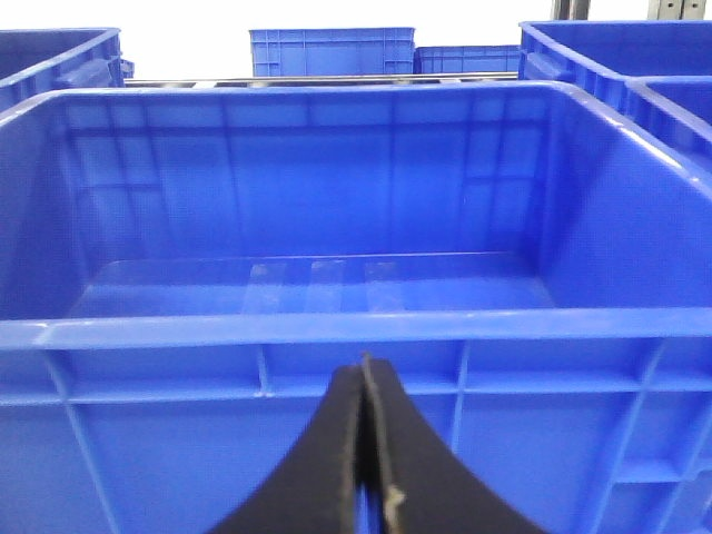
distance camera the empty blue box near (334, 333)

6.9 inches

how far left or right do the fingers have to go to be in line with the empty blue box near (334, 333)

0.4 inches left

